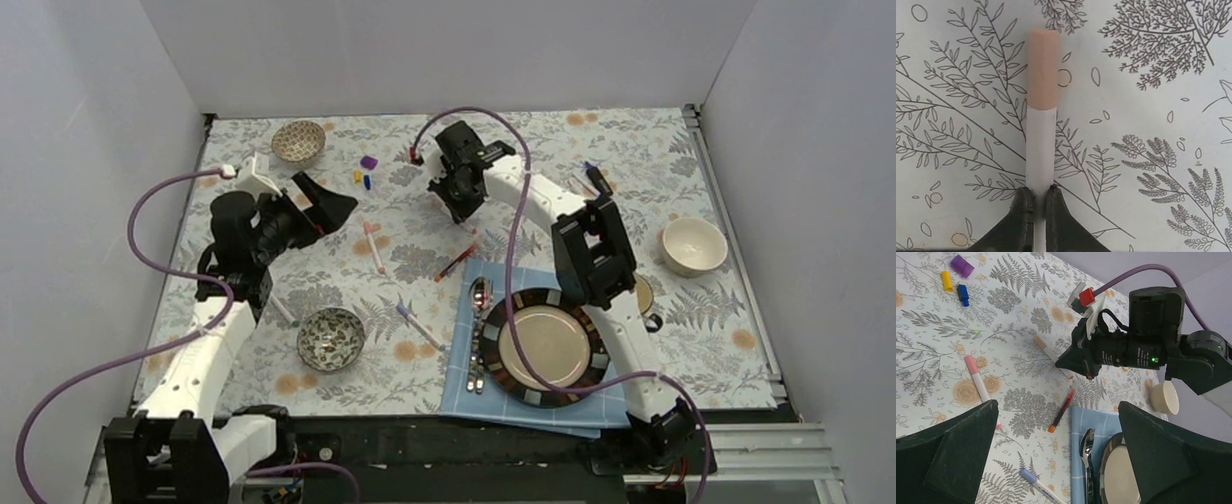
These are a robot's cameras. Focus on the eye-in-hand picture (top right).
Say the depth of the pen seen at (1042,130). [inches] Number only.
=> 5.3
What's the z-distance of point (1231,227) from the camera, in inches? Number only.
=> 6.7
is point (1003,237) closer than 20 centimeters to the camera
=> Yes.
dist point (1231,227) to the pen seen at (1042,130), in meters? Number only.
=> 0.118
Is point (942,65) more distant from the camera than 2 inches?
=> Yes.
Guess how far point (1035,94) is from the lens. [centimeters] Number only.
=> 13.0
